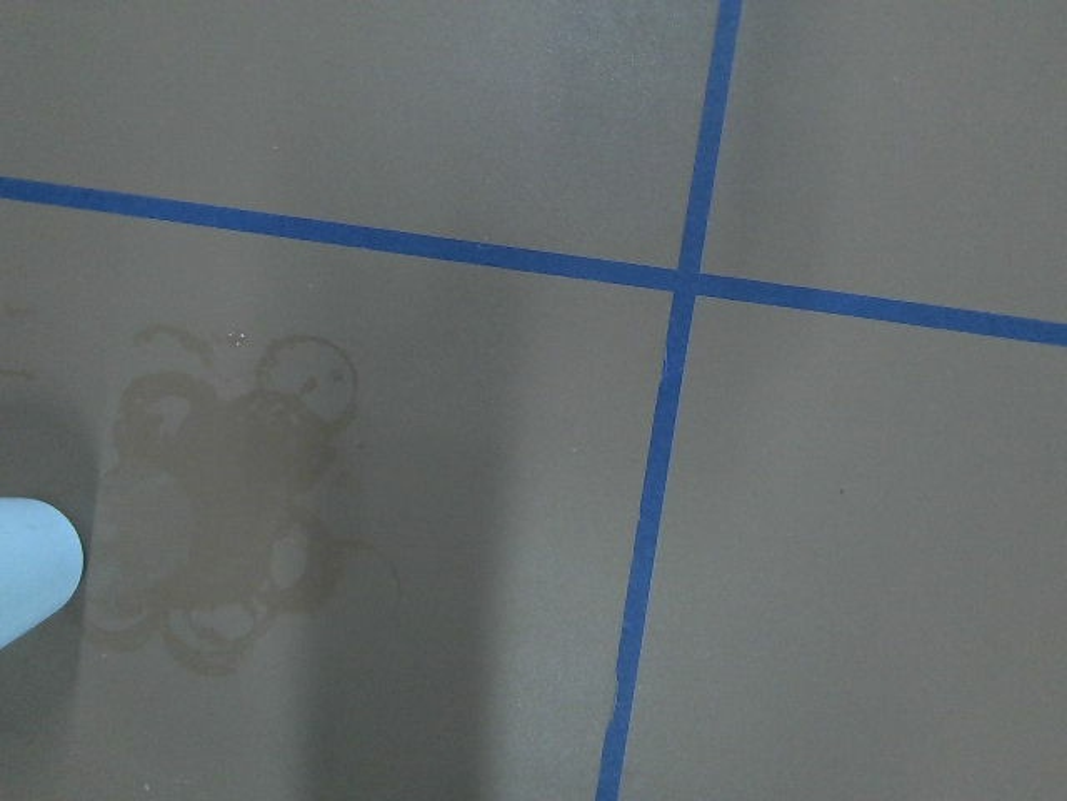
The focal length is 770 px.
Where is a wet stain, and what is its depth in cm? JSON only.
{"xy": [212, 546], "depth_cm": 34.8}
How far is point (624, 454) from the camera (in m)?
0.343
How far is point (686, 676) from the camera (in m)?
0.346
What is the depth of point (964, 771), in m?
0.344
